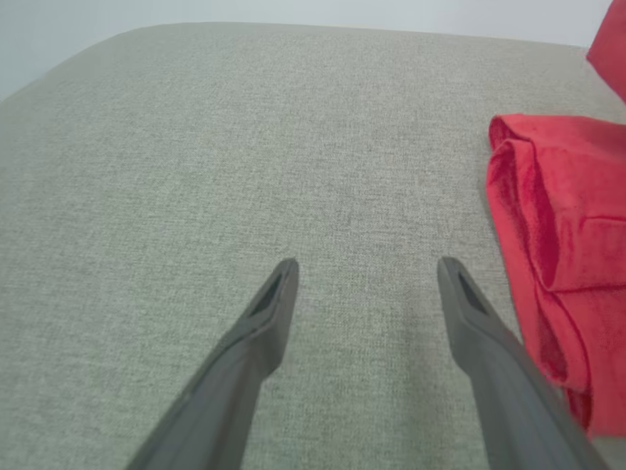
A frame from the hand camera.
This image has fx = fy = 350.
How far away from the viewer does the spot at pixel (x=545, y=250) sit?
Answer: 13.3 cm
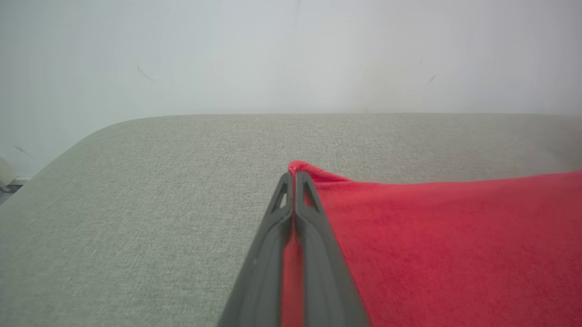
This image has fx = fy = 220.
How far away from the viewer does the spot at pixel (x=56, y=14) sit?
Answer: 39.5 cm
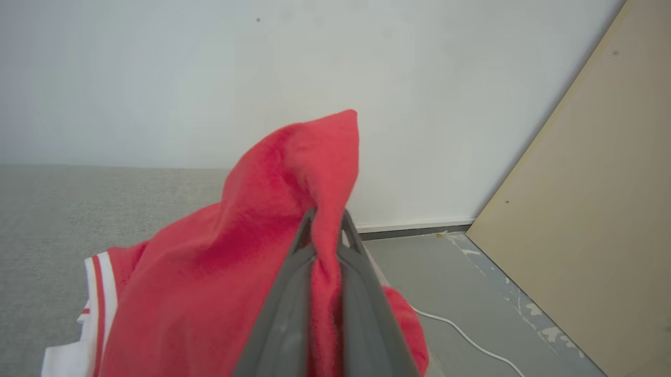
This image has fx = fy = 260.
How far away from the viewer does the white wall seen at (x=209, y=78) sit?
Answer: 43.8 cm
